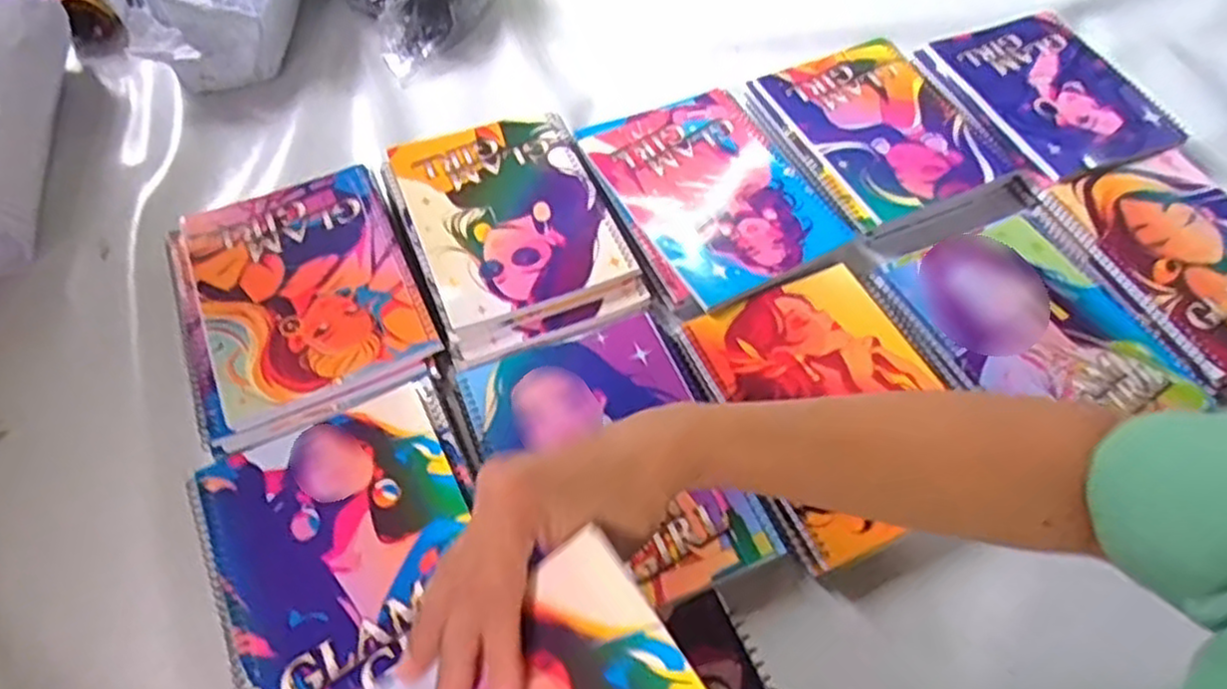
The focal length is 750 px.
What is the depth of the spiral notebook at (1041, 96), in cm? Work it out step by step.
Edges: (924, 47), (1188, 135)
True size ≈ 26.0 cm
Size in the image = √((1188 - 924)² + (135 - 47)²) = 278 px
Distance = focal length × true size / size in the image = 750 × 26.0 / 278 = 70.1 cm
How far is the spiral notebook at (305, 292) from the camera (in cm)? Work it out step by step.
Edges: (185, 361), (411, 268)
True size ≈ 18.3 cm
Size in the image = √((411 - 185)² + (361 - 268)²) = 244 px
Distance = focal length × true size / size in the image = 750 × 18.3 / 244 = 56.2 cm
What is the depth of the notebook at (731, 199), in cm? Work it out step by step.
Edges: (663, 106), (773, 280)
True size ≈ 17.2 cm
Size in the image = √((773 - 663)² + (280 - 106)²) = 206 px
Distance = focal length × true size / size in the image = 750 × 17.2 / 206 = 62.6 cm
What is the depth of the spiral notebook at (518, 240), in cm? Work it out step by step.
Edges: (480, 124), (562, 338)
True size ≈ 18.3 cm
Size in the image = √((562 - 480)² + (338 - 124)²) = 229 px
Distance = focal length × true size / size in the image = 750 × 18.3 / 229 = 59.9 cm
